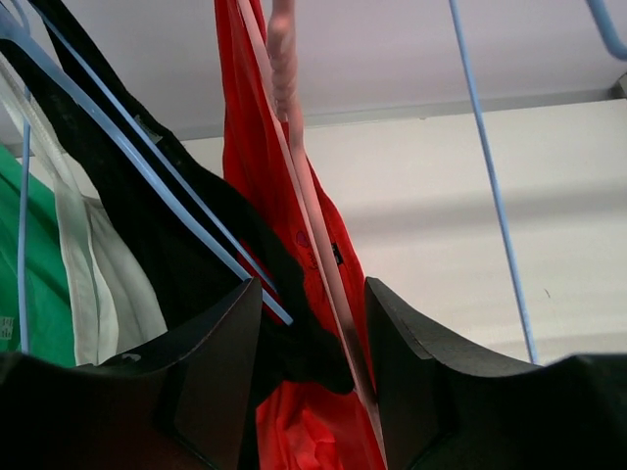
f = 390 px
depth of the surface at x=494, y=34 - 20in
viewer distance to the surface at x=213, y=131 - 23in
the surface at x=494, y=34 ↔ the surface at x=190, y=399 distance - 23in
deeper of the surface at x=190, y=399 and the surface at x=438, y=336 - the surface at x=438, y=336
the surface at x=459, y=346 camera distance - 3in
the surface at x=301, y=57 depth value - 20in
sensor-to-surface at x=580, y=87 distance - 24in
